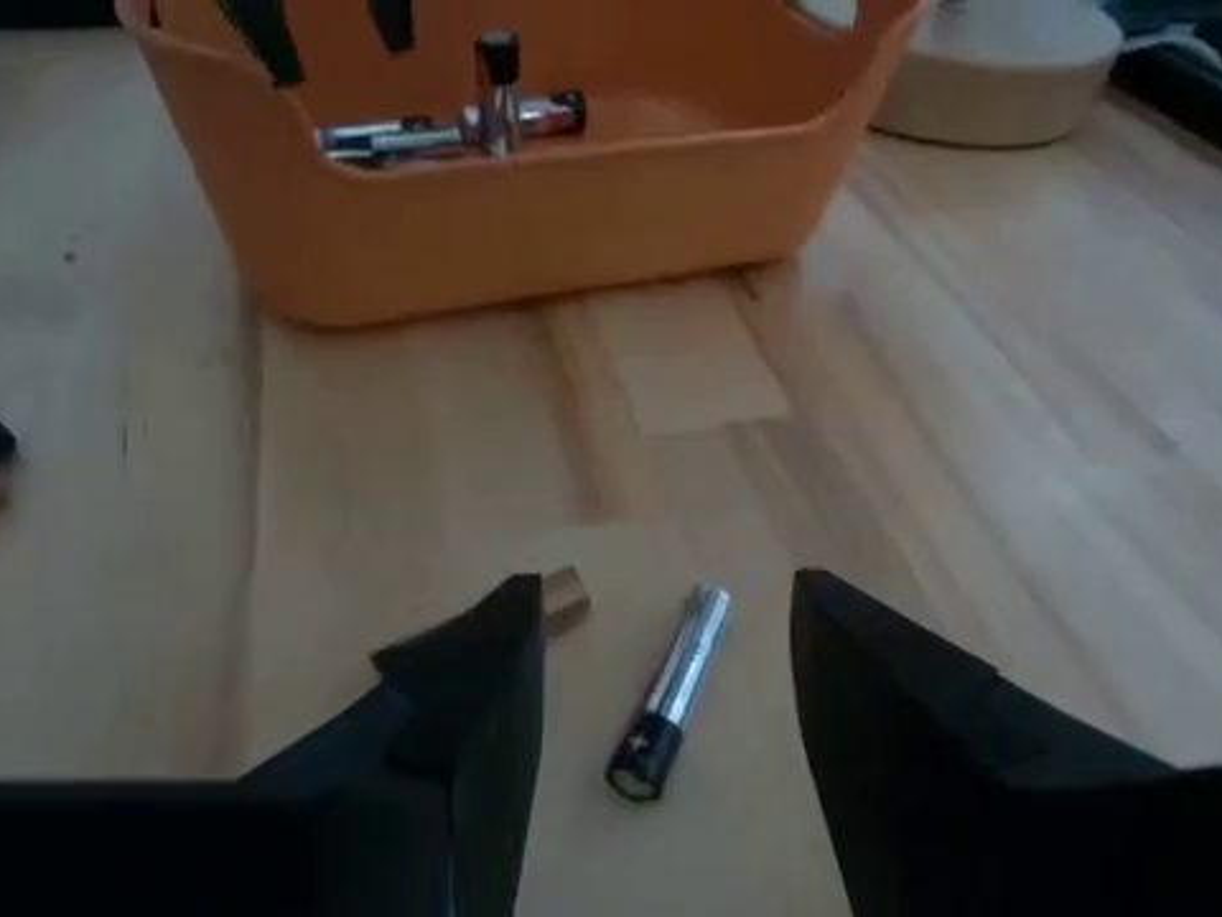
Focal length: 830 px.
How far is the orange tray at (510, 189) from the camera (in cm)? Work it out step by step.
Real span ≈ 17.1 cm
Edges: (194, 164), (846, 164)
Span in pixels = 846 − 194 = 652 px
Distance from the camera = focal length × real span / span in pixels = 830 × 17.1 / 652 = 21.8 cm
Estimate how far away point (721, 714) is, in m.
0.15
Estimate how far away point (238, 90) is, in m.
0.17
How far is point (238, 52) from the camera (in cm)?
26.6
